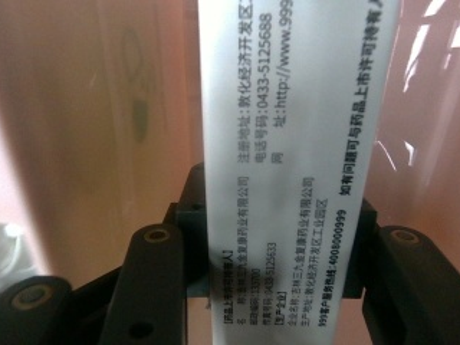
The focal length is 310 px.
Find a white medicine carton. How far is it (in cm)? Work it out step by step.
Pixel: (293, 130)
Opposite edges: (206, 172), (367, 172)
Size in pixels = 367 - 206 = 161 px
Real size ~ 3.3 cm
Depth = focal length * real size / size in pixels = 310 * 3.3 / 161 = 6.4 cm
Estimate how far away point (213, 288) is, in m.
0.080
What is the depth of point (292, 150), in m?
0.063
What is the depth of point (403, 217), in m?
0.196
